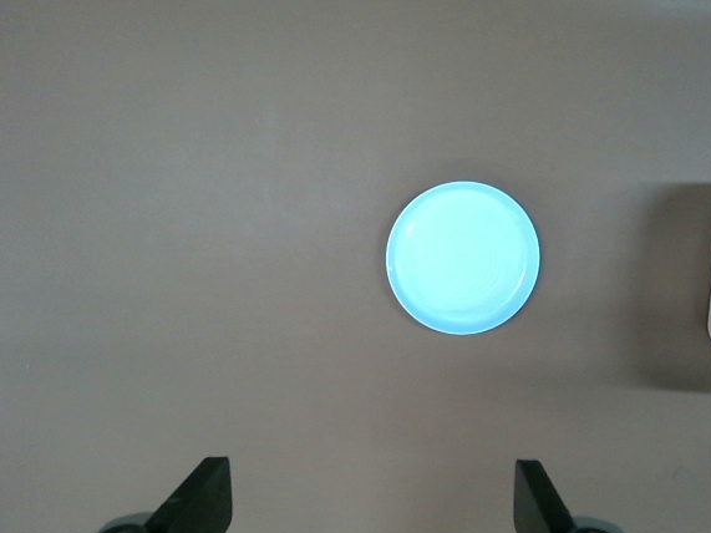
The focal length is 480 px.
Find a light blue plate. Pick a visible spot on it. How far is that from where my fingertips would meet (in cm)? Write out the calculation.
Where the fingertips would meet: pixel (372, 486), depth ≈ 16.4 cm
Light blue plate: pixel (463, 243), depth ≈ 59.8 cm
Ahead = object depth − fingertip depth = 59.8 − 16.4 = 43.4 cm
Right of the fingertips ≈ 8.6 cm
Down from the fingertips ≈ -13.7 cm
Total distance = √(ahead² + right² + down²) = √(43.4² + 8.6² + (-13.7)²) = 46.3 cm
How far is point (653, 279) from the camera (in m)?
0.599
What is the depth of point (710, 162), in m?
0.578
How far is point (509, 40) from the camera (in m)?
0.573
